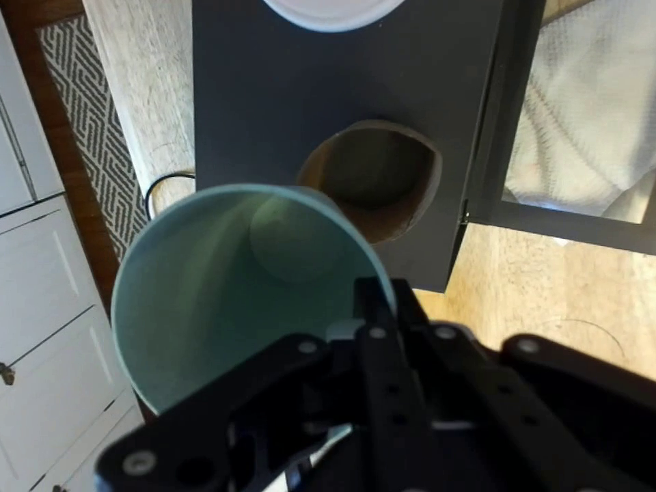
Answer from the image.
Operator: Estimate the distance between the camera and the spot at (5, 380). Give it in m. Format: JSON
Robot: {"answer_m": 1.40}
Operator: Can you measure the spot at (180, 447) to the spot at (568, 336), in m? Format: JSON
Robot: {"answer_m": 0.59}
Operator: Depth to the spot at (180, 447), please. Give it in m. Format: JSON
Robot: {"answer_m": 0.09}
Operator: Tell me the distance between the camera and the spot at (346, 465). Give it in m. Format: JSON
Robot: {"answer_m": 0.09}
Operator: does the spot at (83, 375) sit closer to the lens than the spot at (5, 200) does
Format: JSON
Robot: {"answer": false}
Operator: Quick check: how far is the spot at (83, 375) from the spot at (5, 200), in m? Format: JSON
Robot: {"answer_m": 0.66}
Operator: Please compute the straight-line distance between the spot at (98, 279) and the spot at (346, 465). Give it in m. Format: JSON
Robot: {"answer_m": 1.86}
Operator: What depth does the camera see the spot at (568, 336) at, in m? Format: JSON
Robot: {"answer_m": 0.59}
